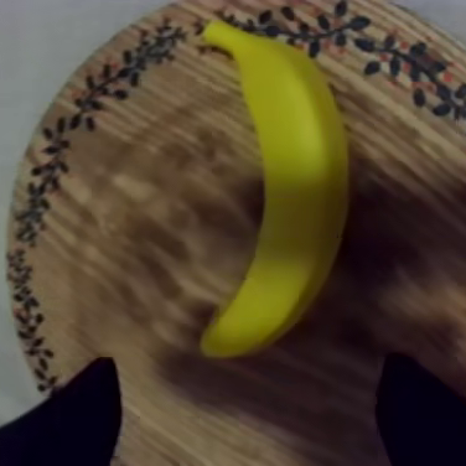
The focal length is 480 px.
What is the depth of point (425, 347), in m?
0.216
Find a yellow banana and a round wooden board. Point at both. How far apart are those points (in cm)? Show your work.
Yellow banana: at (288, 186), depth ≈ 19.6 cm
Round wooden board: at (133, 248), depth ≈ 26.3 cm
Difference in the image plane ≈ 8.3 cm
Depth difference = 26.3 - 19.6 = 6.7 cm
Total distance = √(difference in the image plane² + depth difference²) = √(8.3² + 6.7²) = 10.7 cm
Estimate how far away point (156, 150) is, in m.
0.244
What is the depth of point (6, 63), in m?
0.281
